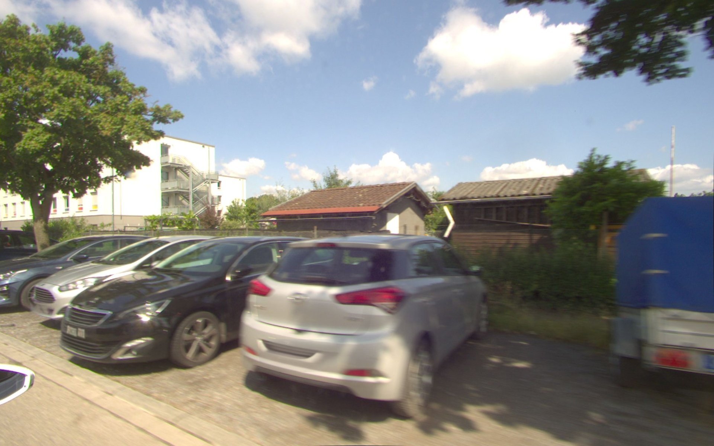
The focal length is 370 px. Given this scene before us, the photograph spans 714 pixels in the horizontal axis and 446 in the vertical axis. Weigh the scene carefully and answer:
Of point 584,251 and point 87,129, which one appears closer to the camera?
point 584,251

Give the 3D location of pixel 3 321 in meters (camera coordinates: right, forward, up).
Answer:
(-6.17, 6.37, -1.54)

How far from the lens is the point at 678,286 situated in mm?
2811

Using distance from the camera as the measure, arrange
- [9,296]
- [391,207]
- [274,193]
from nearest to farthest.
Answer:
[9,296] → [391,207] → [274,193]

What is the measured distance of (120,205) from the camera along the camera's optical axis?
1493 inches

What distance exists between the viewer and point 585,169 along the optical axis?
8.24 m

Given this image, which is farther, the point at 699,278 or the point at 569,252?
the point at 569,252

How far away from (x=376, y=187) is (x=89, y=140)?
9552mm

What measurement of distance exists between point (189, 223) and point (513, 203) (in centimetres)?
1908

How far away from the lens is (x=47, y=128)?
26.3 ft

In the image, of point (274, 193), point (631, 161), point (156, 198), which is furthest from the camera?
point (156, 198)

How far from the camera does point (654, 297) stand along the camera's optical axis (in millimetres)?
2899

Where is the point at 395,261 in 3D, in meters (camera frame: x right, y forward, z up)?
(0.32, 3.08, -0.25)

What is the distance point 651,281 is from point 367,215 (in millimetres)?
9221

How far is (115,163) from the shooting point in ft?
37.1

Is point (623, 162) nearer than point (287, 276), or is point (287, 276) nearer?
point (287, 276)

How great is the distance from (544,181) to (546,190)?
1377 millimetres

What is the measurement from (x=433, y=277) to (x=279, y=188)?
55.1ft

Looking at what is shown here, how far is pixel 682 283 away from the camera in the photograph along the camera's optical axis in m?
2.79

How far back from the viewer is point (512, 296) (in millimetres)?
7887

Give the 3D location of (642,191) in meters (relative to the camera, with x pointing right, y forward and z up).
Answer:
(5.95, 7.63, 0.77)

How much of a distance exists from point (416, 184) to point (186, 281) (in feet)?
35.8

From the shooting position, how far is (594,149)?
318 inches
